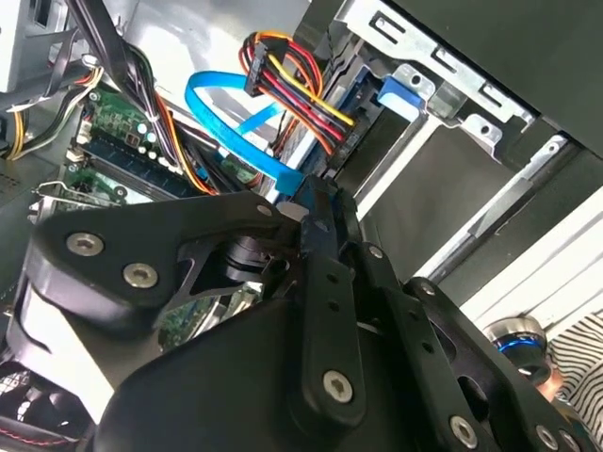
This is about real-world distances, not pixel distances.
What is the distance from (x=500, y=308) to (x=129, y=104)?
421mm

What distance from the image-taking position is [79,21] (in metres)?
0.179

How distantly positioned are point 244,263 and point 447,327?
0.061 m

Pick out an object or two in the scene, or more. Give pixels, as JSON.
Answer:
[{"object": "blue data cable", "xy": [227, 134]}]

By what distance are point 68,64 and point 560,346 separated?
81.1 centimetres

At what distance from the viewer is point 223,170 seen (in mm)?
268

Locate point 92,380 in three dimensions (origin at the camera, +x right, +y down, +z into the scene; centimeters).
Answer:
(-3.6, 2.7, 6.4)

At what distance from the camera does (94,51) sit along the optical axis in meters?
0.200

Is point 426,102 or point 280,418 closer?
point 280,418

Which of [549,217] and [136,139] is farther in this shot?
[136,139]

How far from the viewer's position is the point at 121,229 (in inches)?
3.10

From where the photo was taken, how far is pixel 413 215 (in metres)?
0.259

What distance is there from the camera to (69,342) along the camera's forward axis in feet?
0.219

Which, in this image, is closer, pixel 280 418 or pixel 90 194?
pixel 280 418

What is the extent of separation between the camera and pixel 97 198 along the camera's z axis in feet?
1.105

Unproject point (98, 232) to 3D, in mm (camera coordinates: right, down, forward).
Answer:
(-41, 2, 75)

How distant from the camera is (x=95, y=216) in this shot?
3.09 inches
